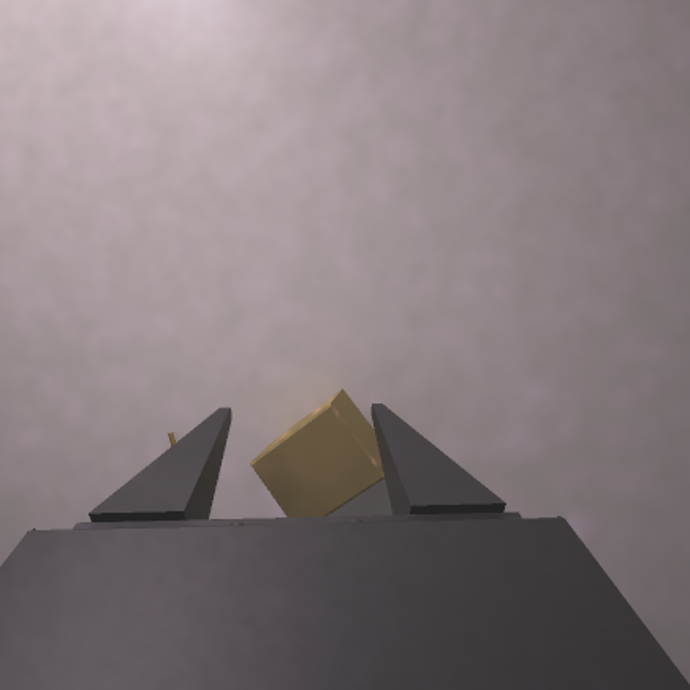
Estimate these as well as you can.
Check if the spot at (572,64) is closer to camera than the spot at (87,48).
yes
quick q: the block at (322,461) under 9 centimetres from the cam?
no
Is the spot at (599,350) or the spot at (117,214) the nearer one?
the spot at (599,350)
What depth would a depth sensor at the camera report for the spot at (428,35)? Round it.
19 centimetres
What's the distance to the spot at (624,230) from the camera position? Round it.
19 centimetres
